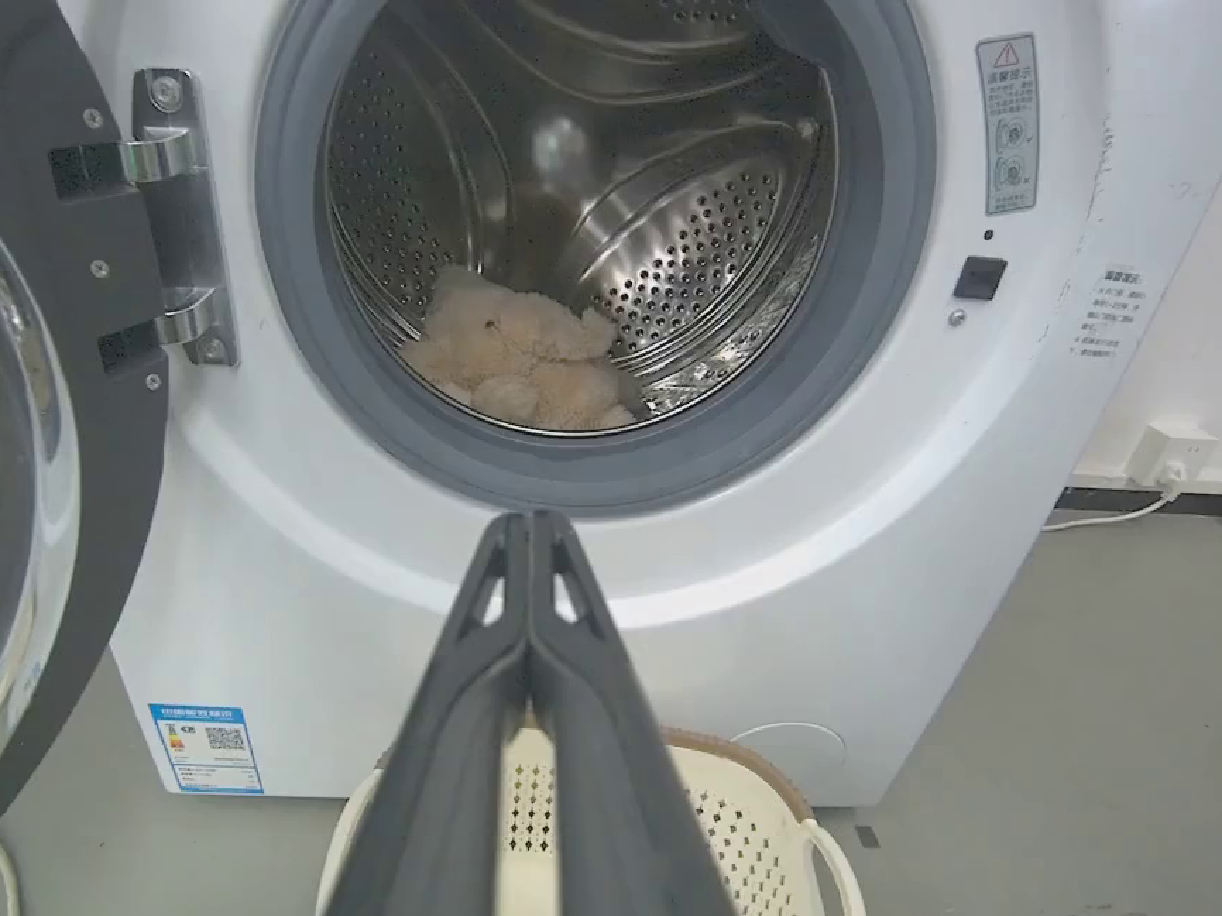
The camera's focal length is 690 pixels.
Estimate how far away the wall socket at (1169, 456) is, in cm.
108.1
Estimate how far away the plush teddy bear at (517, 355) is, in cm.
60.4
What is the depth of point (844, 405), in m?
0.41
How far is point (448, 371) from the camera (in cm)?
58.0
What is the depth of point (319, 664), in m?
0.48
